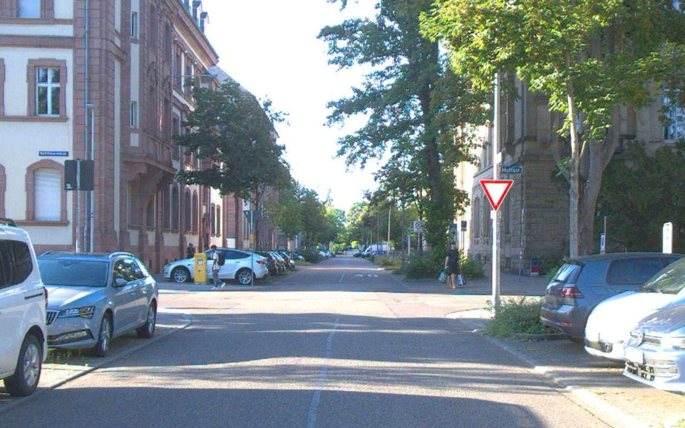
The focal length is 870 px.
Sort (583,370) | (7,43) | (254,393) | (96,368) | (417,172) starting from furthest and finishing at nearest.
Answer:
(417,172), (7,43), (96,368), (583,370), (254,393)

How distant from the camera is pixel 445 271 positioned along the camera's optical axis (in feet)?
121

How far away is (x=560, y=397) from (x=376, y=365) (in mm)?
3071

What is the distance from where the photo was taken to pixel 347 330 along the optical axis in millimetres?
17038

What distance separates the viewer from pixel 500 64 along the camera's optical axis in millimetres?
17286

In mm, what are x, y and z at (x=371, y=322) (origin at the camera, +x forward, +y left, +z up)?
(19005, -641, -2264)

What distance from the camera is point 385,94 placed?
152ft

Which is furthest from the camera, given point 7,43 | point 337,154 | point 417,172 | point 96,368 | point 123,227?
point 417,172

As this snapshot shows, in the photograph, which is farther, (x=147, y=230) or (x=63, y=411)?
(x=147, y=230)

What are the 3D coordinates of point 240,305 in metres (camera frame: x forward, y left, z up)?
(24.63, 2.83, -2.46)

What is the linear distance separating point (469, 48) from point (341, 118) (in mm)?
30200

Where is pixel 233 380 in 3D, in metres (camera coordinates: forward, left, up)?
(10.45, 1.30, -1.90)

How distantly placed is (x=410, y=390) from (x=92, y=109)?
104 feet

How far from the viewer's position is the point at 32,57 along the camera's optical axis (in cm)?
3938

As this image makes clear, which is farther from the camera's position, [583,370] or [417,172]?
[417,172]

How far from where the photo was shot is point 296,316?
2065 centimetres

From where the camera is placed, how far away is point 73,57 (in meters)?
39.4

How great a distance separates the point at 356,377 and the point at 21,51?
109 ft

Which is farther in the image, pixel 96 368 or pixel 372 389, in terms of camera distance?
pixel 96 368

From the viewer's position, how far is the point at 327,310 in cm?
2214

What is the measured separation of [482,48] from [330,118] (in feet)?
100

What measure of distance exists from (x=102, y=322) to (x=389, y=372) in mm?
4657

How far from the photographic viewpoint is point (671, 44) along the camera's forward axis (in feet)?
54.6
